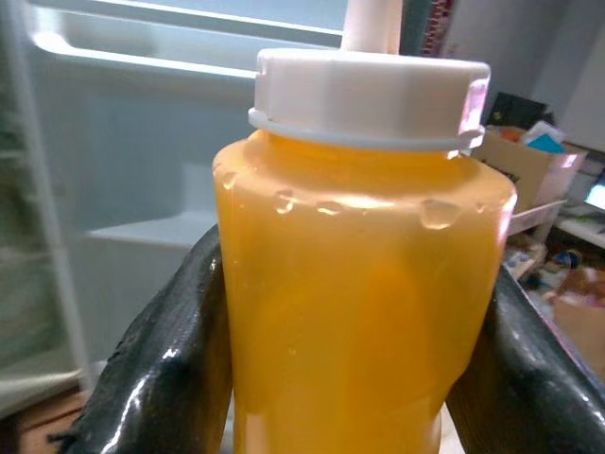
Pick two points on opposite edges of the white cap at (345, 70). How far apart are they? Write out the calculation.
True span ≈ 3.8 cm
Edge pixels: (258, 61), (487, 85)
Span in the image = √((487 - 258)² + (85 - 61)²) = 230 px
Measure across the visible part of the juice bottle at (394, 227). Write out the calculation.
True span ≈ 4.7 cm
Edge pixels: (222, 241), (509, 218)
Span in the image = √((509 - 222)² + (241 - 218)²) = 288 px
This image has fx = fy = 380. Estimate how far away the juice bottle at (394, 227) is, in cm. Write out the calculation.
Distance = focal length × true span / span in the image = 380 × 4.7 / 288 = 6.2 cm
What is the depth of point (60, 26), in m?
0.369
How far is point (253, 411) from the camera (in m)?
0.071
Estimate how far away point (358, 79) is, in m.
0.055
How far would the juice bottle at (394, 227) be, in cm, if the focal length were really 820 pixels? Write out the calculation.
Distance = focal length × true span / span in the image = 820 × 4.7 / 288 = 13.4 cm
